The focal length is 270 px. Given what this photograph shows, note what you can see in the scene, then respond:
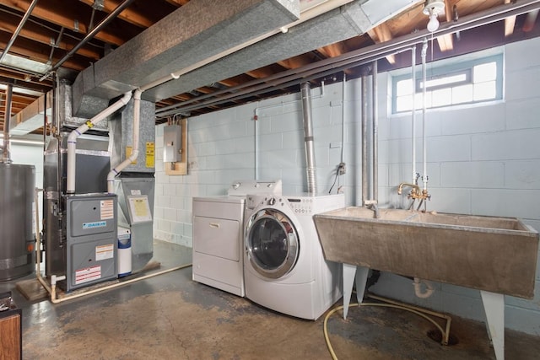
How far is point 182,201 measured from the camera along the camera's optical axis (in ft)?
15.2

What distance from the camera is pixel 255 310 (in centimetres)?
238

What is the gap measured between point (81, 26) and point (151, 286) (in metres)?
2.45

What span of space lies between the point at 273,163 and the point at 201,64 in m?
1.54

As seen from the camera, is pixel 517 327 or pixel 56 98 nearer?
pixel 517 327

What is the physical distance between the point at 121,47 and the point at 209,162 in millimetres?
2134

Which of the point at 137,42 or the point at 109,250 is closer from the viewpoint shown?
the point at 137,42

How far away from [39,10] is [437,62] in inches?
122

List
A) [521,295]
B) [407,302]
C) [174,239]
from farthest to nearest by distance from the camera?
[174,239]
[407,302]
[521,295]

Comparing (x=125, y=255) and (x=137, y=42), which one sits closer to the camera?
(x=137, y=42)

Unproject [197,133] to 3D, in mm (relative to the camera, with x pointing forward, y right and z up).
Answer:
(4352, -1146, 737)

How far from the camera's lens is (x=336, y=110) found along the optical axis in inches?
114

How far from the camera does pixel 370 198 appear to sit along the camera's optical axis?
260 cm

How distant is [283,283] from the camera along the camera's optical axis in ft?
7.30

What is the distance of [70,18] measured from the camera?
2057 mm

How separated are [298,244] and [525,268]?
1.32 m

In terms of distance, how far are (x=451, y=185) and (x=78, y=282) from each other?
3.53 m

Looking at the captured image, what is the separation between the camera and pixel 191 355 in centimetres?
178

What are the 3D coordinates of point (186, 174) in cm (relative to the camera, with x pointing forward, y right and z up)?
(455, -138, 8)

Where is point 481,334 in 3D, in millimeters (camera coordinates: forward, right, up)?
(2006, 1548, -1131)

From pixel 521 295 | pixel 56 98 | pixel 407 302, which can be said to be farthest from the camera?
pixel 56 98

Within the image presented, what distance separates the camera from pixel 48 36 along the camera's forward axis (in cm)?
232

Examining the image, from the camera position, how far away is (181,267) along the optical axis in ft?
11.4
